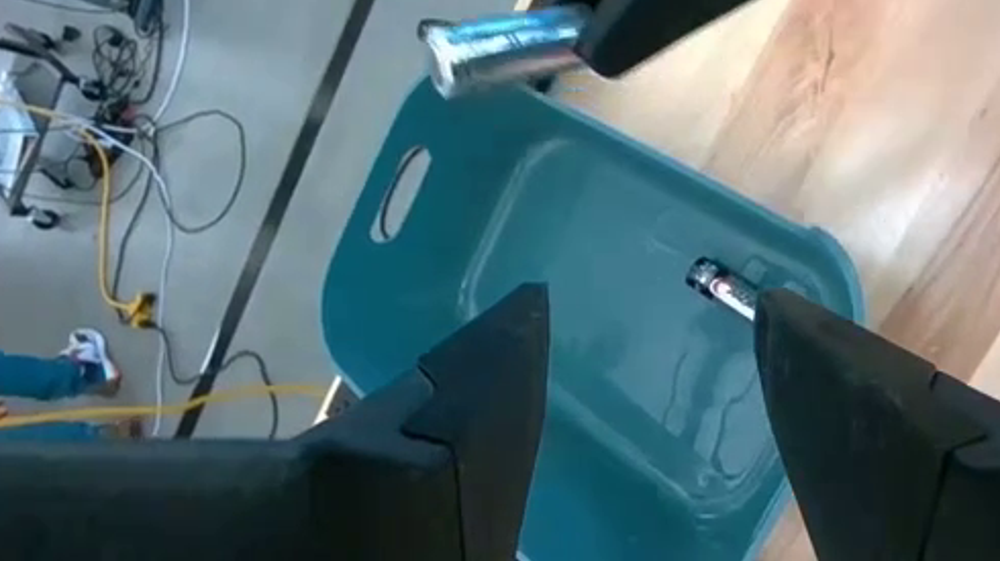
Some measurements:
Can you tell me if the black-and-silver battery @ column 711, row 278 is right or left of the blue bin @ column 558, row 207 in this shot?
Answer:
right
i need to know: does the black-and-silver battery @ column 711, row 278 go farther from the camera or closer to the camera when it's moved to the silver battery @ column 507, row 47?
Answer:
closer
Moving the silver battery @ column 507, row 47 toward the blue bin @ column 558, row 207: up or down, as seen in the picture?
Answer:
down
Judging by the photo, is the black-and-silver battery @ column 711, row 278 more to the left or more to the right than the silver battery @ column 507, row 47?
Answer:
right
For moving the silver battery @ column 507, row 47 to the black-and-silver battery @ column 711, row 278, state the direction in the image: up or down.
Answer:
down
